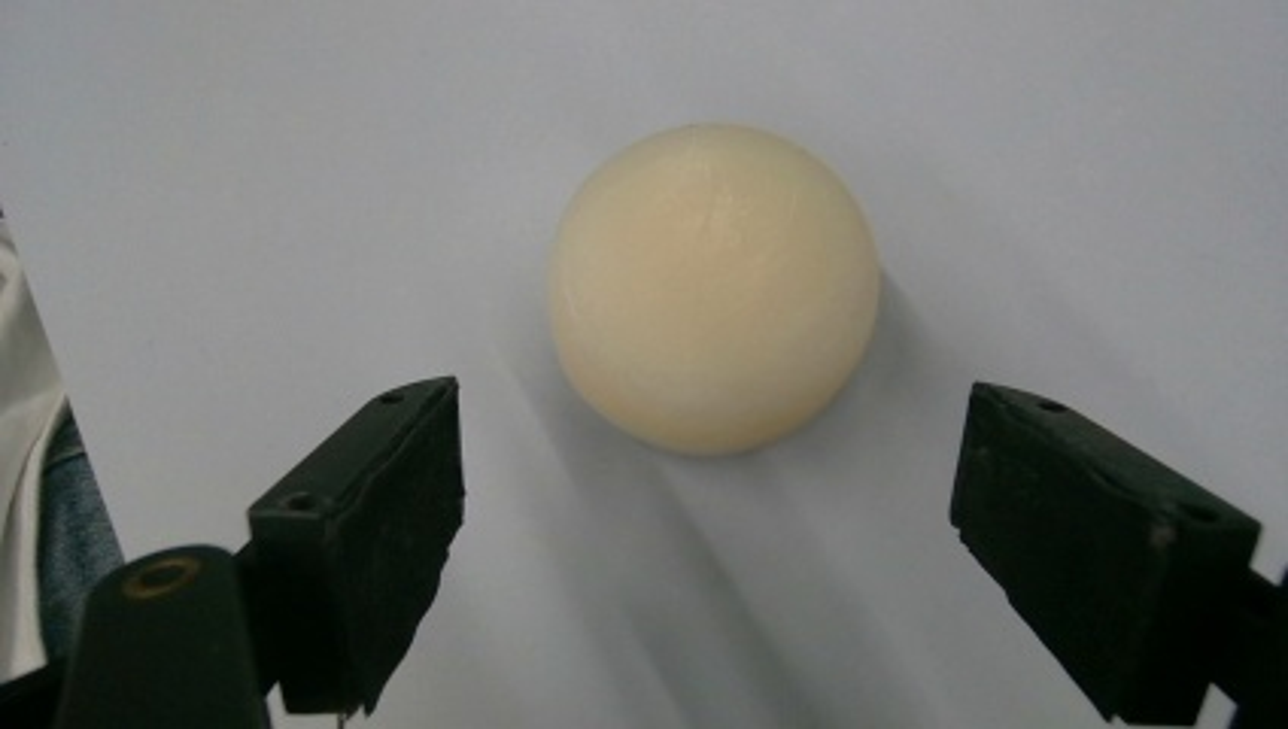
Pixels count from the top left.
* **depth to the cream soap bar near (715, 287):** 121 mm
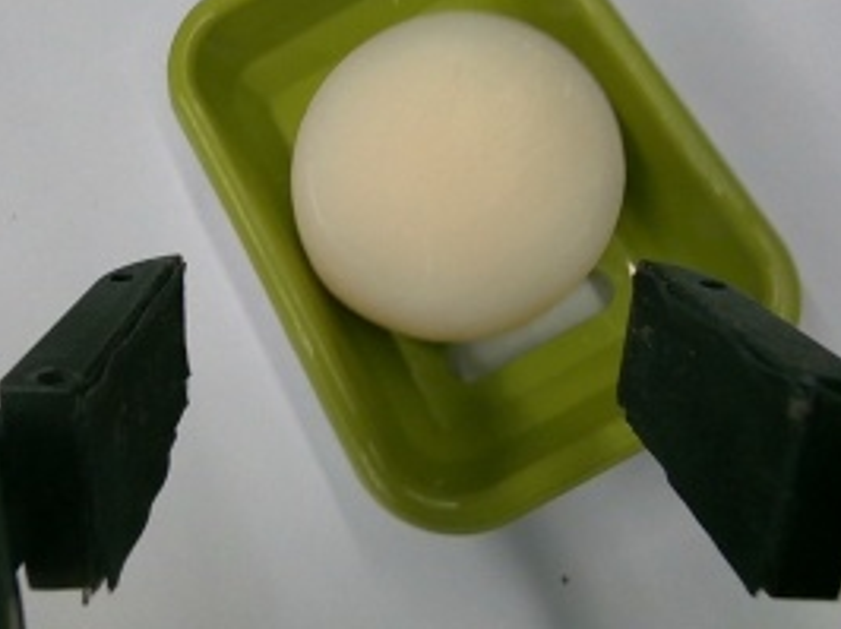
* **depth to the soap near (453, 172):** 129 mm
